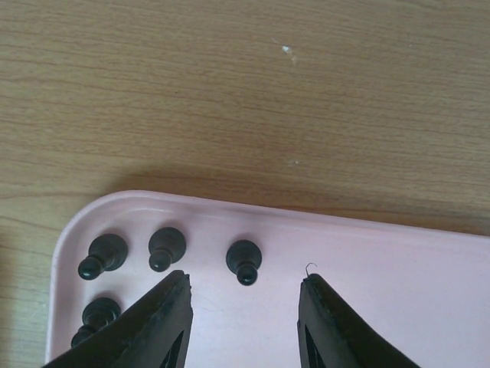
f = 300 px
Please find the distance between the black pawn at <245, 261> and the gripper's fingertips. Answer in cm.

The black pawn at <245, 261> is 2.5cm away.

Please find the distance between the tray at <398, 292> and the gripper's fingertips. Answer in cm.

The tray at <398, 292> is 8.7cm away.

